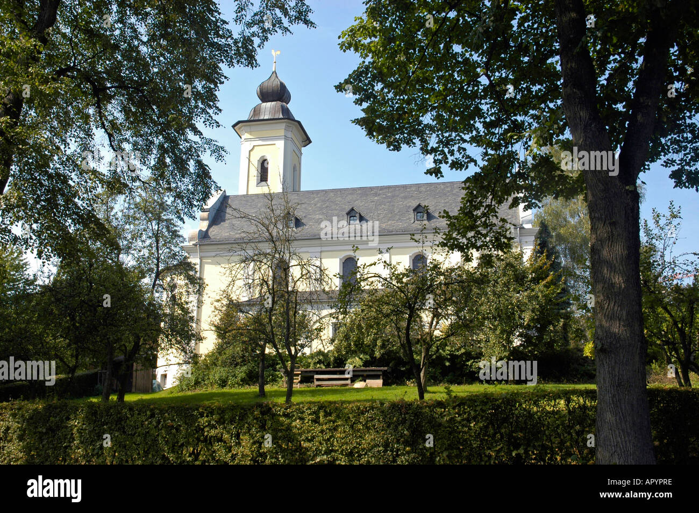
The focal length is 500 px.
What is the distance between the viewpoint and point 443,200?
35.4 m

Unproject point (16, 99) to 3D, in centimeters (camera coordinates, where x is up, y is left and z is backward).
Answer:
(356, 753, -1128)

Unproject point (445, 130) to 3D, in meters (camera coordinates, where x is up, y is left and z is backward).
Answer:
(2.92, -2.22, -11.53)

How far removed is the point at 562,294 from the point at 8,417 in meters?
32.6

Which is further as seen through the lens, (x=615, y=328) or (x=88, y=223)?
(x=88, y=223)

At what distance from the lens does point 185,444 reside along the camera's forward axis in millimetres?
9641

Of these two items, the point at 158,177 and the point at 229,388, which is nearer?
the point at 158,177

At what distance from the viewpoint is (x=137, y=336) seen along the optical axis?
55.2 ft

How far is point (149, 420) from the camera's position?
994 cm

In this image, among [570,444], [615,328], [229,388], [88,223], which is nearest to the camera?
[615,328]

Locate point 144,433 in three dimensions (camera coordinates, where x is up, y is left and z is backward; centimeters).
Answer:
(-350, 407, -988)

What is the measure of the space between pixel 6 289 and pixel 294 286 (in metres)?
14.1

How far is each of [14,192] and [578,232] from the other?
3481 cm

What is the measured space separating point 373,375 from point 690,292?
14254mm

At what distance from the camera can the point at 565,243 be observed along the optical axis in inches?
1436

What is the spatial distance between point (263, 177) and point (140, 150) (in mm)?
30850

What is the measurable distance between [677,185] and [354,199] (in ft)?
90.0

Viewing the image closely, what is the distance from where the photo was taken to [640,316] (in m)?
6.98

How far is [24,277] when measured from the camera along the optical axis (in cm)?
2052

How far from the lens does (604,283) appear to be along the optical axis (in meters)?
7.14

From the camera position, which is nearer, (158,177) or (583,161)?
(583,161)

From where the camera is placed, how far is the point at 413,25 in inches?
416

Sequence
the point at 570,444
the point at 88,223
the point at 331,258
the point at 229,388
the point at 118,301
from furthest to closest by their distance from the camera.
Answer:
the point at 331,258 > the point at 229,388 > the point at 118,301 > the point at 88,223 > the point at 570,444
